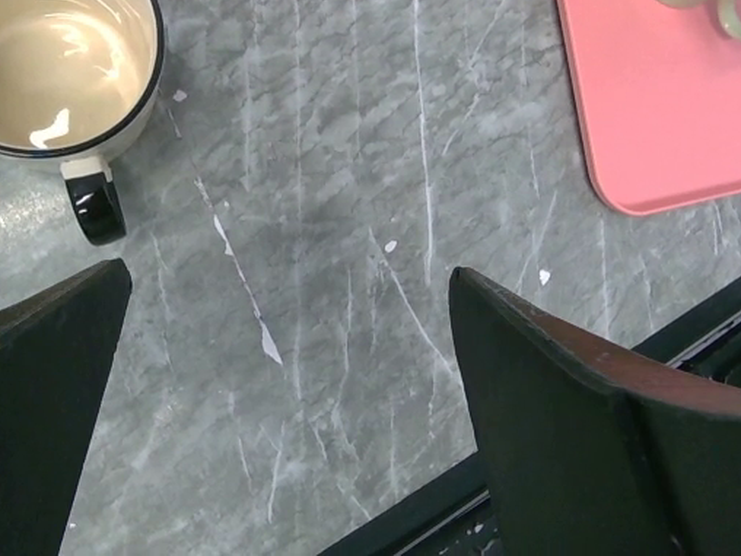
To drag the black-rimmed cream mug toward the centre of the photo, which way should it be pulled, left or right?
right
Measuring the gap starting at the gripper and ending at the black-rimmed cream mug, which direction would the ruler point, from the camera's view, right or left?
left
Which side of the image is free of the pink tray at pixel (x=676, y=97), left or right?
left
